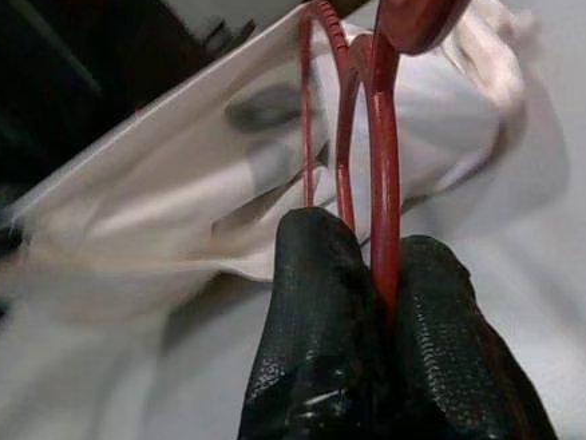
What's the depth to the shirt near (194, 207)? Roughly 28.5 cm from the viewpoint.
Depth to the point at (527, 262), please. 21.0 cm, roughly.
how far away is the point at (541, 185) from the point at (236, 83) It's about 15.6 cm.
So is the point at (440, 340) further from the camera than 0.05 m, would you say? Yes.
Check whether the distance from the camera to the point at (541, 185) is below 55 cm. Yes.
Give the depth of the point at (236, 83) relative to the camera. Maybe 27.8 cm.
